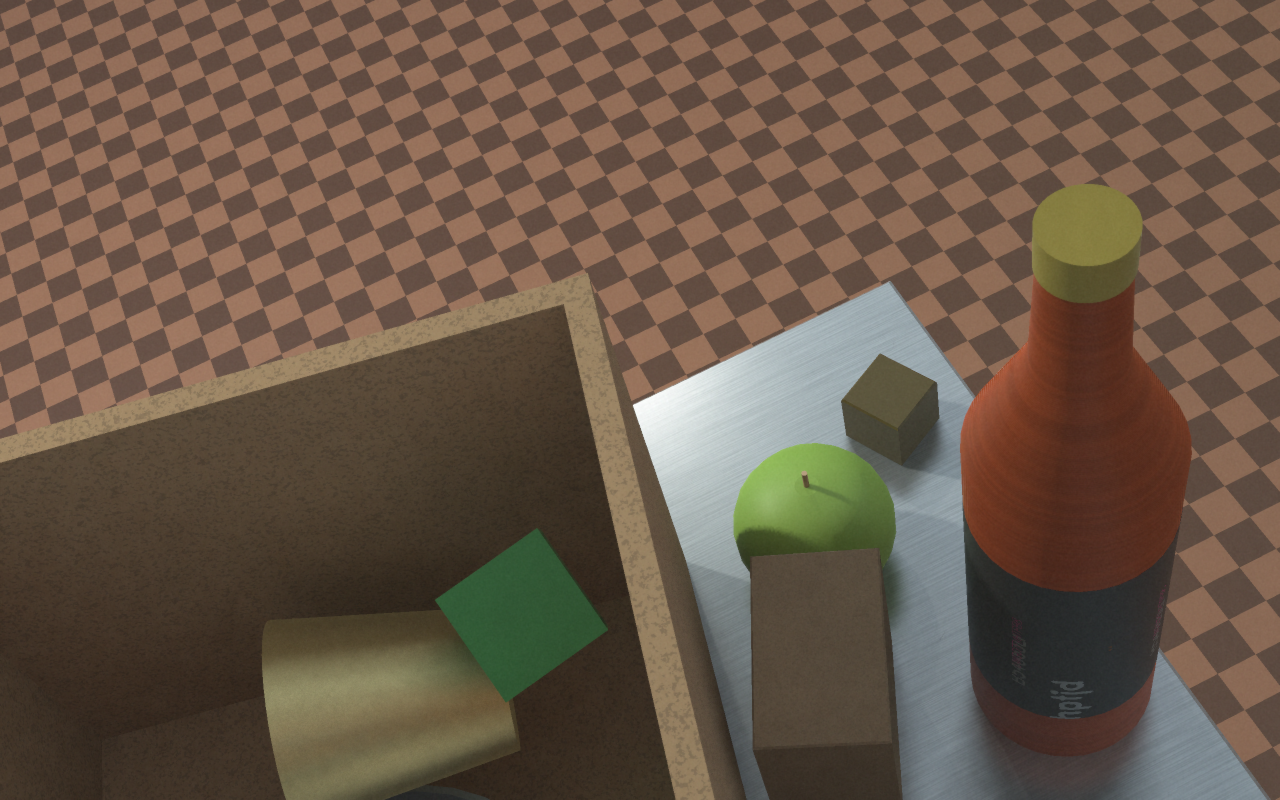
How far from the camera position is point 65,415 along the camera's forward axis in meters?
1.992

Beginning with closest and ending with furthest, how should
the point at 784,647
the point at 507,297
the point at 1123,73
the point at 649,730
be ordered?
the point at 507,297
the point at 784,647
the point at 649,730
the point at 1123,73

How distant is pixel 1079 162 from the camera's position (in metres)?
1.917

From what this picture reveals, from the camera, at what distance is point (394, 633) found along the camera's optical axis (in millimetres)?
643

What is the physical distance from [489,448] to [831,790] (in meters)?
0.193

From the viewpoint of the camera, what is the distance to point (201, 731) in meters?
0.759

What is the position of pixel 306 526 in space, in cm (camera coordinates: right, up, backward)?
(-13.6, -5.2, -65.9)

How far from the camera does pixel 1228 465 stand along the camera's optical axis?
1658 millimetres

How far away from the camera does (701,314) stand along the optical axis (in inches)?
74.60

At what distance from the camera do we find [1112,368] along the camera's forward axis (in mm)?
489

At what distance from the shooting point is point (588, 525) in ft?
2.301

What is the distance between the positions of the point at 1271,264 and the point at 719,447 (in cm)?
120.0

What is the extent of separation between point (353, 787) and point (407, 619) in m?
0.069

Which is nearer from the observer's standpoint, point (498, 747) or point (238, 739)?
point (498, 747)

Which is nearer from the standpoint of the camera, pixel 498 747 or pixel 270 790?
pixel 498 747

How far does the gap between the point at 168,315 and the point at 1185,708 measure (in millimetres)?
1621

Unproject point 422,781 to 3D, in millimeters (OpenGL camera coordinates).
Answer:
(-87, -152, -645)

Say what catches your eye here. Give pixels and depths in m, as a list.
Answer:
- box (823,677): 0.623 m
- bottle (1072,494): 0.518 m
